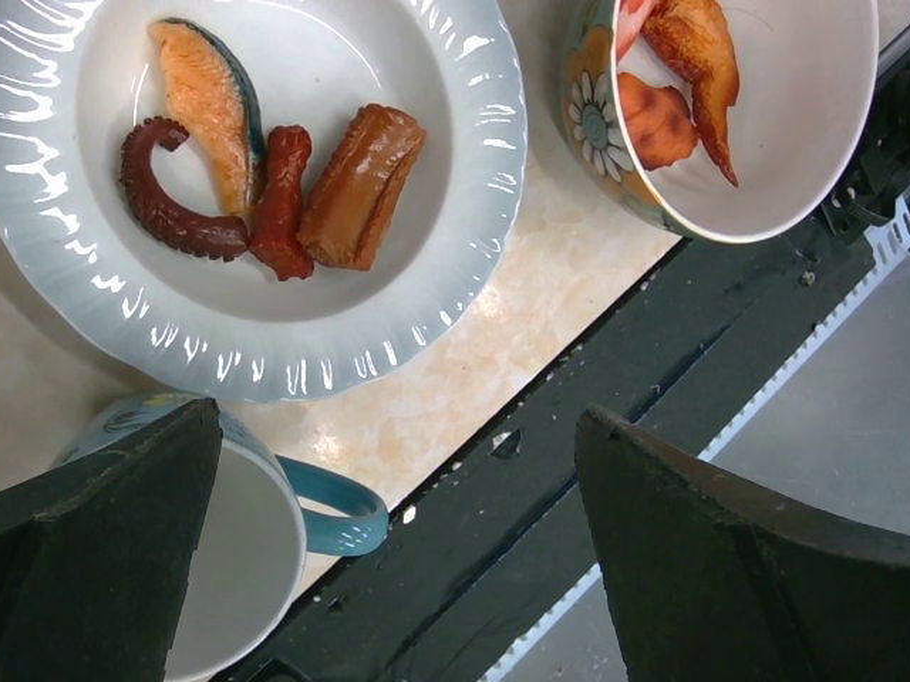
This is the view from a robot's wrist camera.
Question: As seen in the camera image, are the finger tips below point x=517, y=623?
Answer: No

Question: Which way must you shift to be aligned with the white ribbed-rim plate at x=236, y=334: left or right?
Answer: Left

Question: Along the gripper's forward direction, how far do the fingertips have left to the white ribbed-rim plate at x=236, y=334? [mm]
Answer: Approx. 77mm

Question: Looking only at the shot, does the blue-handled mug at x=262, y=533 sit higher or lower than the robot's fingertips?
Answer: Lower

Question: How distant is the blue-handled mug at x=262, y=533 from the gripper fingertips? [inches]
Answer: Approx. 3.0in

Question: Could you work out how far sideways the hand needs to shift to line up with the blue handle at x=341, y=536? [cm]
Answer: Left 1.7cm

